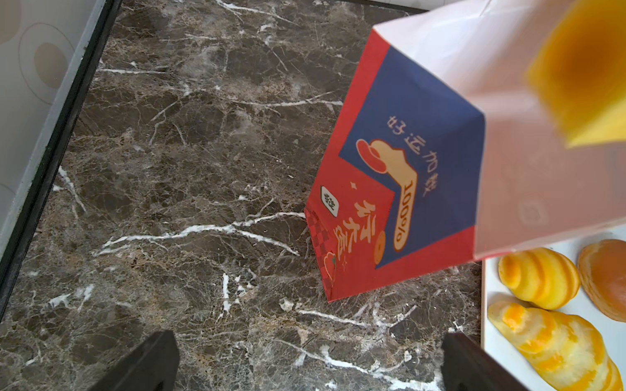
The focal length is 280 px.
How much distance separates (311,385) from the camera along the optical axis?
308 mm

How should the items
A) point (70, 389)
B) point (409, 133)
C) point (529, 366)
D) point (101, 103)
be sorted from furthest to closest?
1. point (101, 103)
2. point (529, 366)
3. point (70, 389)
4. point (409, 133)

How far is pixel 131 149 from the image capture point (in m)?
0.357

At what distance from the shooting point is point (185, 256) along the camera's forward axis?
0.329m

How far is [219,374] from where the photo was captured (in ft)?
0.984

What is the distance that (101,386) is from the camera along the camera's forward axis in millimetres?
69

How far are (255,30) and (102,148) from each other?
0.904 ft

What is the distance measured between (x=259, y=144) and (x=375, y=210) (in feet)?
0.847

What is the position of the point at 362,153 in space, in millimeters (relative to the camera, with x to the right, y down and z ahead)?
(27, -22, 154)

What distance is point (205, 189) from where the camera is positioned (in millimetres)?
354

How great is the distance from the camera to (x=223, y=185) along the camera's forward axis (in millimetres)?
358

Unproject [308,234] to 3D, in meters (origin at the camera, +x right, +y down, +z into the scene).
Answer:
(-0.007, 0.046, 0.353)

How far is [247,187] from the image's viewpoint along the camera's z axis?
1.185 feet

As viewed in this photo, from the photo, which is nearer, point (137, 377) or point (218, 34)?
point (137, 377)

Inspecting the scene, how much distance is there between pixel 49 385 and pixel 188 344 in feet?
0.441

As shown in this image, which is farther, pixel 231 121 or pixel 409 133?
pixel 231 121

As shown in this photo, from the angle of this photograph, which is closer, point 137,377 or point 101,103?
point 137,377

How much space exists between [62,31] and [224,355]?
0.491m

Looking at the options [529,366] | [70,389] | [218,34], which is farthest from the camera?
[218,34]

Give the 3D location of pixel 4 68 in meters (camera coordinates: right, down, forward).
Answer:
(-0.376, -0.145, 0.327)

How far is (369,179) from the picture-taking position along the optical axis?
15.7 centimetres

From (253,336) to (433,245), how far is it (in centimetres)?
26.5

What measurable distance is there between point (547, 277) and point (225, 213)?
39.4 cm
